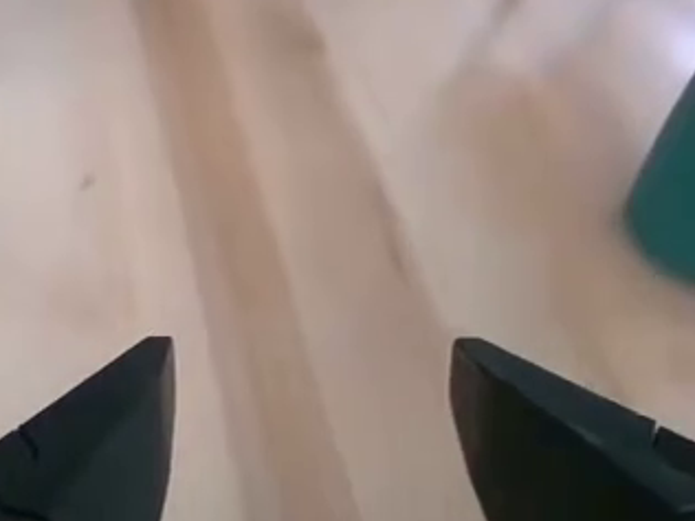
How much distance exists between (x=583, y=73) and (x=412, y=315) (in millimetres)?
178

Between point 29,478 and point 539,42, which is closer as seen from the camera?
point 29,478

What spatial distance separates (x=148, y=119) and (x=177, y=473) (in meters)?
0.12

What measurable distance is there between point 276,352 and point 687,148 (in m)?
0.15

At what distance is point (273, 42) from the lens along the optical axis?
276 mm

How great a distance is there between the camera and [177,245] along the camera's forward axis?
198 mm

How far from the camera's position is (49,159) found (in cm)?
20.3

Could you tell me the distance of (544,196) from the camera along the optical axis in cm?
26.1

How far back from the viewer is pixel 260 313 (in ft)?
0.63

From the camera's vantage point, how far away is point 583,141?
29.2cm

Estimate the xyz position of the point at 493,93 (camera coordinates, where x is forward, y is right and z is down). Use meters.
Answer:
(0.296, 0.058, -0.068)

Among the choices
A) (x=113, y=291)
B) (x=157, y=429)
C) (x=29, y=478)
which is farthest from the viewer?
(x=113, y=291)

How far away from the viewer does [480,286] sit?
0.22 metres

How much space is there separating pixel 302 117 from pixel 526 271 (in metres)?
0.09

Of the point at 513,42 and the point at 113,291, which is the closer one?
the point at 113,291

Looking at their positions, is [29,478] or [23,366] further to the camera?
[23,366]

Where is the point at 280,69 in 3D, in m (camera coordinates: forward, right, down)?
(0.265, -0.026, -0.072)

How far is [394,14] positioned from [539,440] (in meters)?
0.26

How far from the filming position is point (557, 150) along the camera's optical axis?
0.28 metres

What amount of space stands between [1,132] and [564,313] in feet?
0.59

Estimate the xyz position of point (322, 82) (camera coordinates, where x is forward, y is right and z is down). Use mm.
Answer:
(267, -10, -67)

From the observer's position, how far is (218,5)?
0.924 ft

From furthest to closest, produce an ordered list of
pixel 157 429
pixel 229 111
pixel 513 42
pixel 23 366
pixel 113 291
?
pixel 513 42 → pixel 229 111 → pixel 113 291 → pixel 23 366 → pixel 157 429
